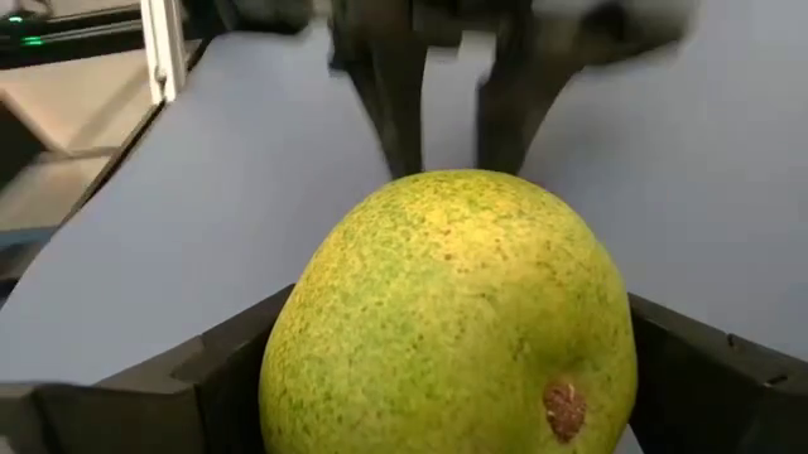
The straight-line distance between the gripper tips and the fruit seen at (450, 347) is 0.050 meters.
